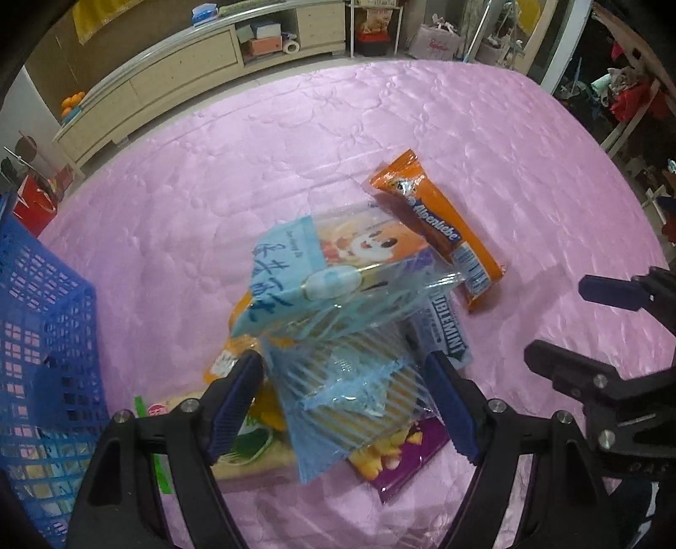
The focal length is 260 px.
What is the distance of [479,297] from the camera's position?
14.4cm

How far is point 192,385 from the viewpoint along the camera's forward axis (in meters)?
0.13

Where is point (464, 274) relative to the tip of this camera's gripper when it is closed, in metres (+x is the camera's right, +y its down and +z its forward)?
(0.070, -0.040, 0.006)

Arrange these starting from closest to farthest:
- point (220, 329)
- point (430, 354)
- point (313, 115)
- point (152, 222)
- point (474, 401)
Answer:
point (474, 401), point (430, 354), point (220, 329), point (152, 222), point (313, 115)

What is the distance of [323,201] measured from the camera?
172mm

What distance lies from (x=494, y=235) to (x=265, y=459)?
0.663 feet

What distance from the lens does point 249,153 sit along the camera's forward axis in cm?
19.1

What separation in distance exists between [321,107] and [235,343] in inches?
8.84

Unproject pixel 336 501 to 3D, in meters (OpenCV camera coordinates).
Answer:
(-0.003, 0.124, 0.108)

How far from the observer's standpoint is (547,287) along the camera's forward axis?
14.8cm

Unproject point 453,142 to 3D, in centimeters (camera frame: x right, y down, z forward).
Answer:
(10.1, -12.7, 19.5)

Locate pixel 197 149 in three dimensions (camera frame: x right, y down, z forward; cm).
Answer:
(-13.8, -12.8, 19.7)

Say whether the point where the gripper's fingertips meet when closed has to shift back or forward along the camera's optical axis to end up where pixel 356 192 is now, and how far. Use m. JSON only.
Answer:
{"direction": "forward", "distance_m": 0.044}

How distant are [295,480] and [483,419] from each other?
10.9cm

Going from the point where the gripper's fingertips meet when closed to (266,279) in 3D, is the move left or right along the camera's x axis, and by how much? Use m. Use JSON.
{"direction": "left", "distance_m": 0.027}

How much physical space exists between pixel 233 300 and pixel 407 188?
0.13 metres

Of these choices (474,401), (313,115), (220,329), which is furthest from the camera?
(313,115)

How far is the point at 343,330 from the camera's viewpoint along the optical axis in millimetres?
102

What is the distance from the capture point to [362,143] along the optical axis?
19.2 cm

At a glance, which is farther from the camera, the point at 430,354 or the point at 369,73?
the point at 369,73

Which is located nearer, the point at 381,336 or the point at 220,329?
the point at 381,336

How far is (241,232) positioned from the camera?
0.17 meters

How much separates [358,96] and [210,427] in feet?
0.95

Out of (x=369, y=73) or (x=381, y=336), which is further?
(x=369, y=73)

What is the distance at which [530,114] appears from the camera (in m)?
0.23

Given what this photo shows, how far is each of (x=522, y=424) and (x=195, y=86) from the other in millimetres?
1527

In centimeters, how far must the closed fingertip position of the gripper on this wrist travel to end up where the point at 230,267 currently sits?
8.8
